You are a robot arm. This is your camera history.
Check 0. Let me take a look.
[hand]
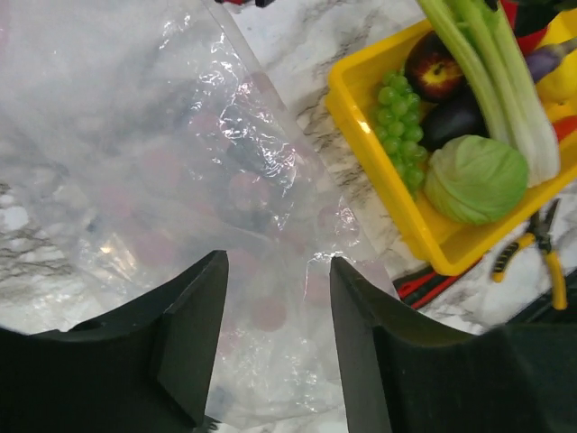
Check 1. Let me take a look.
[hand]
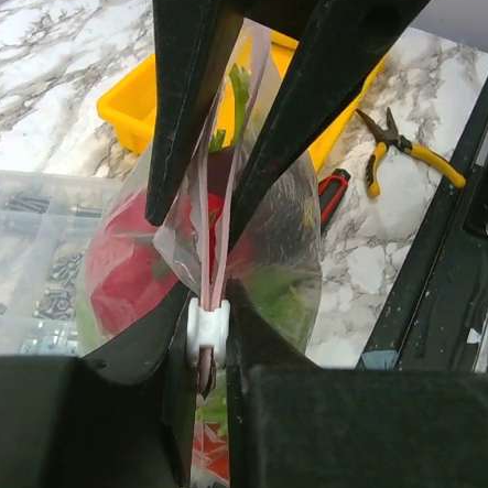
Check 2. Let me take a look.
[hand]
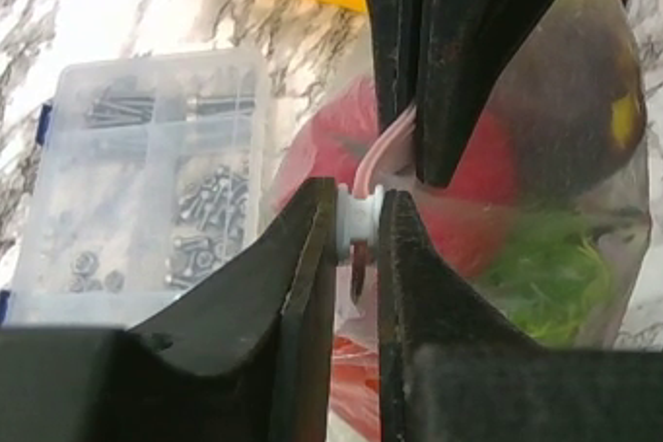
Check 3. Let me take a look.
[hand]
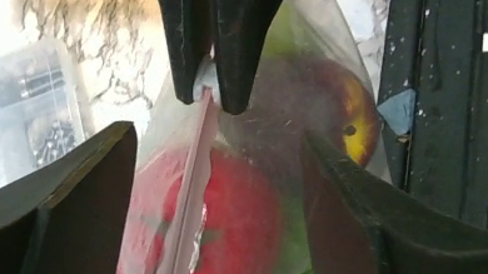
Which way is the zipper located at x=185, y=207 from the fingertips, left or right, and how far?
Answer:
Left: 0.3 in
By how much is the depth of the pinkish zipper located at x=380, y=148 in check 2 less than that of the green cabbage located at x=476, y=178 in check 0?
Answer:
7.7 in
